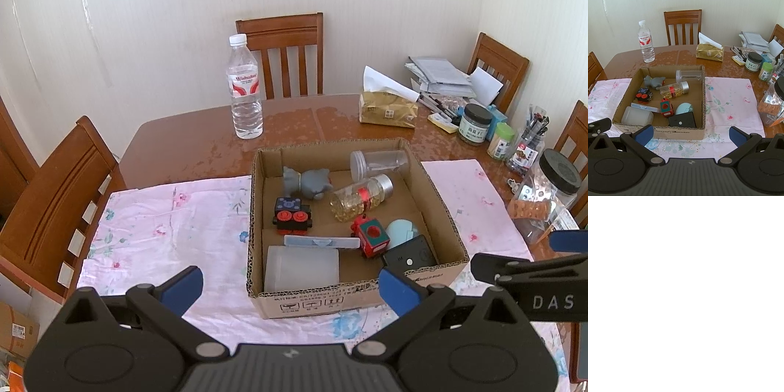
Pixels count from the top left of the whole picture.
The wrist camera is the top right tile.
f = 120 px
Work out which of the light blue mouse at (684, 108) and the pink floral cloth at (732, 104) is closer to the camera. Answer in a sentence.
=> Of the pink floral cloth at (732, 104) and the light blue mouse at (684, 108), the one nearer the lens is the light blue mouse.
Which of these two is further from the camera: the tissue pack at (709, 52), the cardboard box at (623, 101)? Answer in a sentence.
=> Measured from the camera, the farther of the tissue pack at (709, 52) and the cardboard box at (623, 101) is the tissue pack.
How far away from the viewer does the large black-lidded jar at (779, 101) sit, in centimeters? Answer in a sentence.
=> Seen from the camera, the large black-lidded jar at (779, 101) lies at a depth of 25.3 cm.
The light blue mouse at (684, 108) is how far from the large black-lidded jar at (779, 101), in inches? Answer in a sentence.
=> From the large black-lidded jar at (779, 101) to the light blue mouse at (684, 108) it is 10.7 in.
